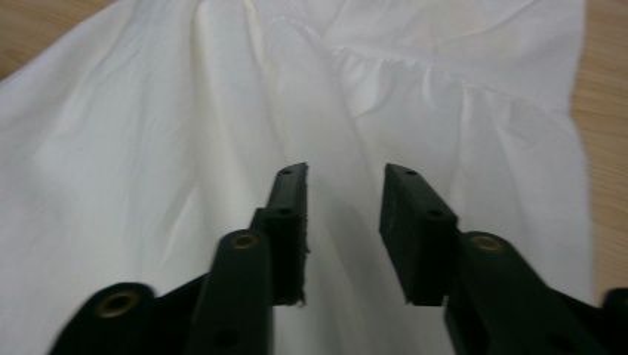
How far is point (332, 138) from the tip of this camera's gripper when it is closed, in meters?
0.070

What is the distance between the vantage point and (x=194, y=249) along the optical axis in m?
0.150

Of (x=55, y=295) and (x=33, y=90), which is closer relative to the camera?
(x=55, y=295)

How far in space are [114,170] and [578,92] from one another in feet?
0.862

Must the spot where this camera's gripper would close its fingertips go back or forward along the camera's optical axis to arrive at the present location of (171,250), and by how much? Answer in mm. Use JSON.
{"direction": "forward", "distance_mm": 37}

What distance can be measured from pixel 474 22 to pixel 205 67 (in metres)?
0.181

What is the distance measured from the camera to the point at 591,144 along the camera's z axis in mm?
165

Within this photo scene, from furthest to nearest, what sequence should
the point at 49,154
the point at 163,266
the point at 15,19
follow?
1. the point at 15,19
2. the point at 49,154
3. the point at 163,266

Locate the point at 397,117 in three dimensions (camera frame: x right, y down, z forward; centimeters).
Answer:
(4.8, -3.4, 18.2)

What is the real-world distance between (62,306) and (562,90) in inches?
11.04

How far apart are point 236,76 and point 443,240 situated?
167 mm

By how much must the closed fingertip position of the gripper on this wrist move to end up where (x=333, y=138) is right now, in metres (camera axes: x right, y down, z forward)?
(0.002, -0.028, 0.064)

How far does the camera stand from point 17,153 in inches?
7.48

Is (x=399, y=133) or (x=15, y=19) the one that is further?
(x=15, y=19)

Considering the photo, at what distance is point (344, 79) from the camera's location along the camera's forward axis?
0.652ft

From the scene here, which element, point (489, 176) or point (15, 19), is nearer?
point (489, 176)

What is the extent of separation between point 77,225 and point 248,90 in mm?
116

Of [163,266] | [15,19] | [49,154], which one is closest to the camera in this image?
[163,266]

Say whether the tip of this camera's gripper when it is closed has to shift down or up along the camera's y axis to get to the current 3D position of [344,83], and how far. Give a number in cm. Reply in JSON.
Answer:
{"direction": "up", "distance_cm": 6.4}

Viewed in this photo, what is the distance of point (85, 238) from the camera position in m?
0.160

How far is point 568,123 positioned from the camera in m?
0.172

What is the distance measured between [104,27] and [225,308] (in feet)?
0.888

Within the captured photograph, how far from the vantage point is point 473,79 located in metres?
0.191

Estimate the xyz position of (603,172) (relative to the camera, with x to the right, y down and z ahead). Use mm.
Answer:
(143, -2, 158)

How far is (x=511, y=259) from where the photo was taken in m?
0.066

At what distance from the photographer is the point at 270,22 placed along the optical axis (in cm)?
22.6

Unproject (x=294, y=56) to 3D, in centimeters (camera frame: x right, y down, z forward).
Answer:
(-1.3, -7.8, 20.7)
